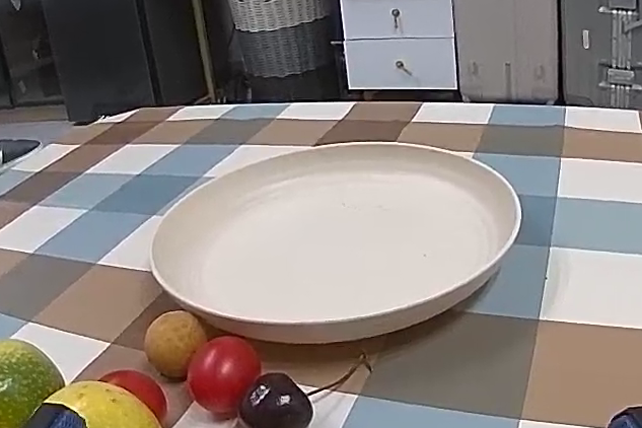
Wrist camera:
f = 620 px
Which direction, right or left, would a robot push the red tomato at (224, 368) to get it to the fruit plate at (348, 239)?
Right.
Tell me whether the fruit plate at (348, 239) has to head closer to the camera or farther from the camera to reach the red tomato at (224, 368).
Closer.
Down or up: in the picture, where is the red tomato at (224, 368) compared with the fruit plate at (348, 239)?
Down.
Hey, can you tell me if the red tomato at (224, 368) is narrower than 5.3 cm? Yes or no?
Yes.
